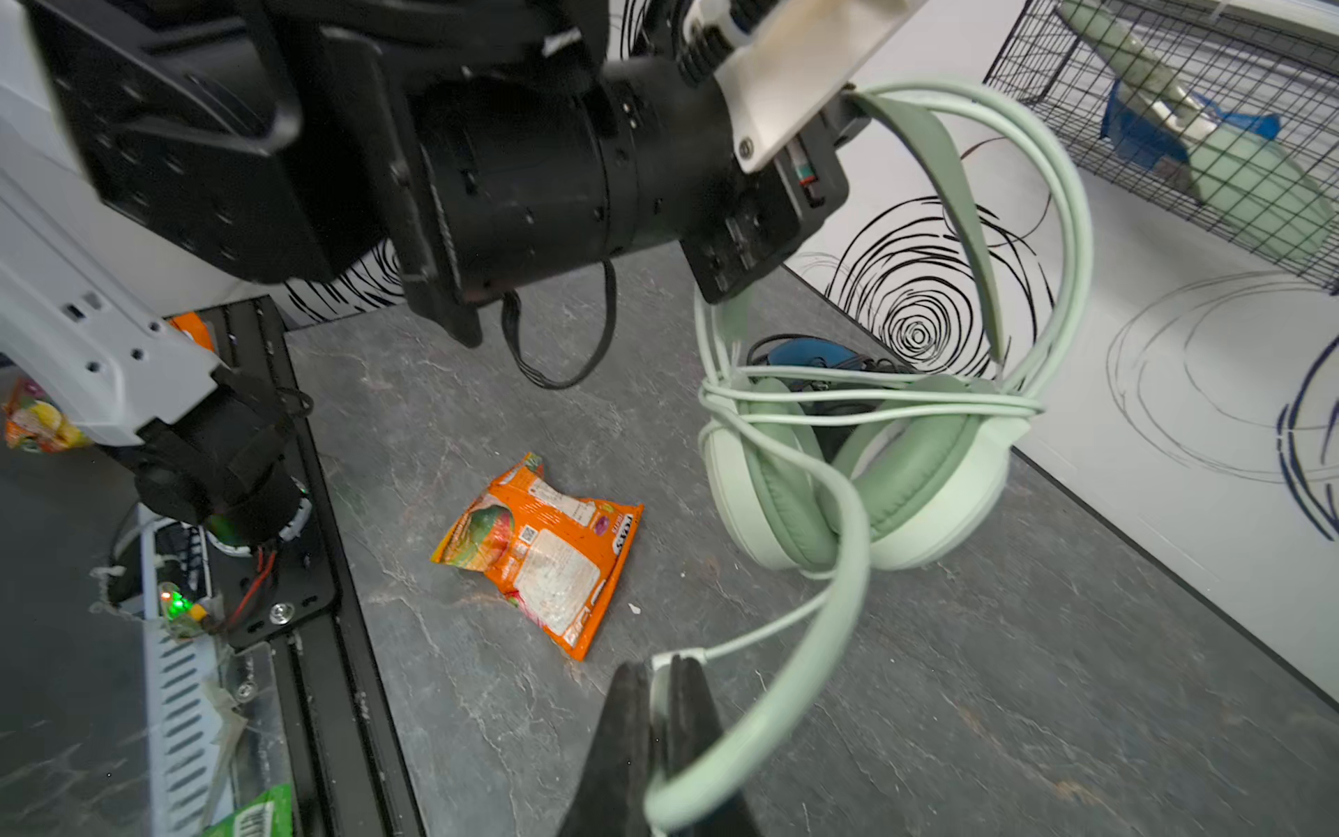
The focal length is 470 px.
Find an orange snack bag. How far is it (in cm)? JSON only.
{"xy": [546, 542], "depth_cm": 38.3}
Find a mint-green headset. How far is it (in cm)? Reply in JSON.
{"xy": [886, 507], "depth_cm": 22.2}
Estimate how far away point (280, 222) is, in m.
0.127
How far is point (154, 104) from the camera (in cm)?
11.6
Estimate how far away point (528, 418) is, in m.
0.521
